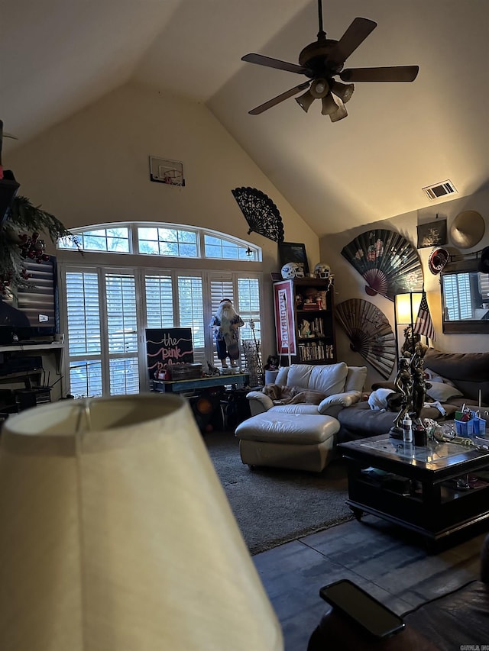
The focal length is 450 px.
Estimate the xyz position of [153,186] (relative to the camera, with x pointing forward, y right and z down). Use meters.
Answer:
(5.55, -1.13, -1.73)

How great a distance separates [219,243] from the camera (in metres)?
6.21

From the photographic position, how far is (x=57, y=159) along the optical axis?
4.90 meters

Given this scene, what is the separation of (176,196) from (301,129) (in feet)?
5.70

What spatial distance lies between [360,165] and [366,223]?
101 centimetres

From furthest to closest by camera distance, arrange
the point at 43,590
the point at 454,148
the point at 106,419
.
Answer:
the point at 454,148, the point at 106,419, the point at 43,590

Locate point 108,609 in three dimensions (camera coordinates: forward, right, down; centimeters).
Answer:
(39, -12, 25)

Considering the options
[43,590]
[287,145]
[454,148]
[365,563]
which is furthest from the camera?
[287,145]

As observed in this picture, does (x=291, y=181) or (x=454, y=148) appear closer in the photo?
(x=454, y=148)

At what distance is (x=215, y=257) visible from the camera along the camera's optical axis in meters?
6.13

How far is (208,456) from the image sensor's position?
0.51 m

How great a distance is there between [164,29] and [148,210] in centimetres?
194

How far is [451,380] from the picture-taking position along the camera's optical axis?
448 cm

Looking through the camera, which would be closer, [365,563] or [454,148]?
[365,563]

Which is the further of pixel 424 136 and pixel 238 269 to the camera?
pixel 238 269

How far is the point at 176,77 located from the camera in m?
5.23

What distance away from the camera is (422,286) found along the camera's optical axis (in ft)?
17.7

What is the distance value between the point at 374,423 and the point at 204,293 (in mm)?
3028

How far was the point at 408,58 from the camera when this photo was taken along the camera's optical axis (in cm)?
401

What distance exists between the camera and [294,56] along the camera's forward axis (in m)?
4.54

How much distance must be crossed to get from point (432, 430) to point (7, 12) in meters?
3.43

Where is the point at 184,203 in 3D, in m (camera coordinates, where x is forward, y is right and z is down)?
(5.77, -0.78, -1.58)

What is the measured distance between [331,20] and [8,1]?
115 inches
